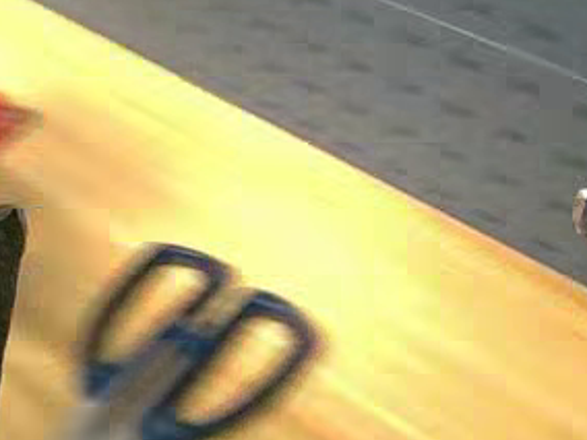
Is point column 263, row 248 in front of point column 114, row 389, as seen from the camera? True or false?
Answer: false
Checking: how far is point column 160, row 141 from my camera right now? In centimeters, please. Just the number.
Answer: 43.2
I'd like to know the distance between point column 251, row 261 and point column 160, row 141. In centimeters, please. Just the number.
Answer: 9.5
From where the camera stands, is point column 335, row 79 or point column 284, row 424 closer?
Answer: point column 284, row 424
Please compute the straight-line distance between point column 263, row 248 and point column 534, row 118. In centimeters, please. Just the number.
Answer: 13.3
